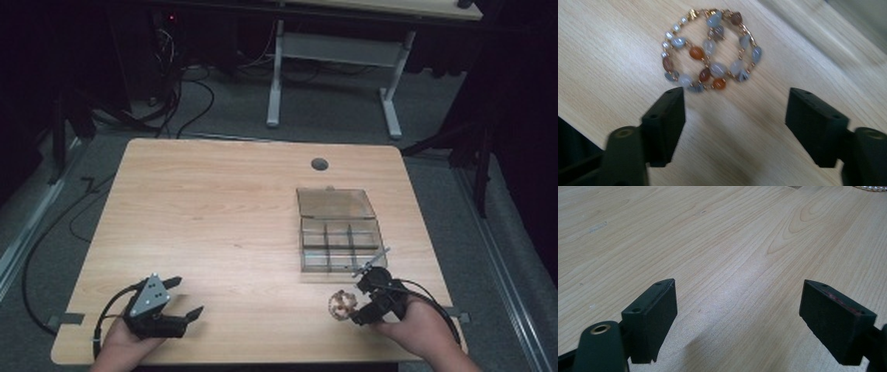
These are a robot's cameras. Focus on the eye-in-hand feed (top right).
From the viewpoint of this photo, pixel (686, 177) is 12.7 cm away.
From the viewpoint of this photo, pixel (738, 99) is 11.8 cm away.
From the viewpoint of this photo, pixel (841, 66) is 11.2 cm away.
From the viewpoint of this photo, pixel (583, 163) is 6.1 cm away.
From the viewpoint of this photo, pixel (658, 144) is 6.6 cm away.
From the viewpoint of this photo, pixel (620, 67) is 11.9 cm away.
